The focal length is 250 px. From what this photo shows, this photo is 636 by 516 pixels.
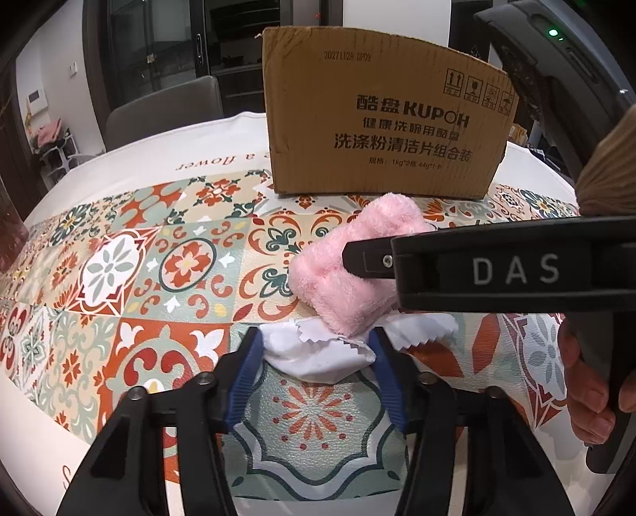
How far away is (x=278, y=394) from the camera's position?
4.36 inches

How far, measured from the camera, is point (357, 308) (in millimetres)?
115

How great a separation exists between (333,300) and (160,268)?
0.452 feet

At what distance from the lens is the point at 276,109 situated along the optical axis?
150 mm

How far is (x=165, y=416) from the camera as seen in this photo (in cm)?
6.0

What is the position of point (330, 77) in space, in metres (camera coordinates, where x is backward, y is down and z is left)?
(-0.132, -0.135, -0.010)

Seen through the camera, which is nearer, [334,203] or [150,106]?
[334,203]

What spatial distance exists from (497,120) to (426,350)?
0.212 metres

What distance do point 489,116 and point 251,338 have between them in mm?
254

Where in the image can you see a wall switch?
[72, 70]

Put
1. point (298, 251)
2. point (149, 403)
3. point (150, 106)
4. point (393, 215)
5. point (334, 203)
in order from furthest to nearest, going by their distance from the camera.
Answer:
point (150, 106), point (334, 203), point (298, 251), point (393, 215), point (149, 403)

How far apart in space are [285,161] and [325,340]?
14.5 centimetres

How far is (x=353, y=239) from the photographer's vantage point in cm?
12.6

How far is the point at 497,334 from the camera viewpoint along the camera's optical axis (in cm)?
12.7

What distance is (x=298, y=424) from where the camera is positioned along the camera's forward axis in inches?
3.97

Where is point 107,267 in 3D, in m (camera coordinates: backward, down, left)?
(-0.164, -0.002, 0.191)

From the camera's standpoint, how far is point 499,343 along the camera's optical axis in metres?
0.122

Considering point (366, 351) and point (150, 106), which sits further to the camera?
point (150, 106)
